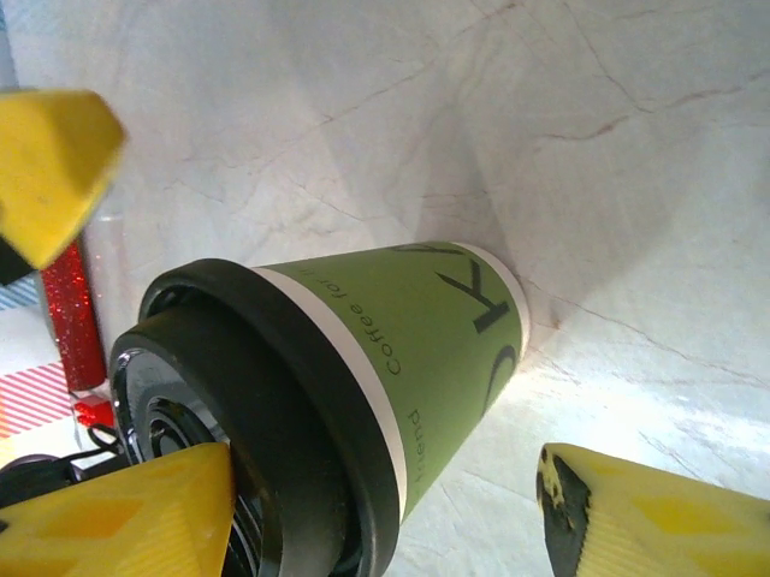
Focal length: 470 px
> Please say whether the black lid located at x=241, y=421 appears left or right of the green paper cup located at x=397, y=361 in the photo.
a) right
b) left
b
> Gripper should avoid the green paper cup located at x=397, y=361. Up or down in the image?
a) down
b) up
a
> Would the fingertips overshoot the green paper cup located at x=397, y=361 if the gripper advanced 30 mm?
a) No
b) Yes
b
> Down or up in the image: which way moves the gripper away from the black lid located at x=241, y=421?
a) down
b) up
a
